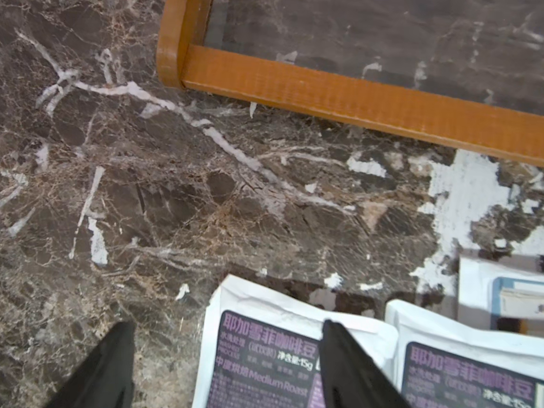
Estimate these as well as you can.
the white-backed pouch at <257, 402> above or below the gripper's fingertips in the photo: below
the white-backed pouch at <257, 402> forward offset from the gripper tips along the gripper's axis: 1.4 inches
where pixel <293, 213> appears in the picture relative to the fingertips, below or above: above
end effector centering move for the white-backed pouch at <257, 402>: 0.7 inches to the right / 3.8 inches down
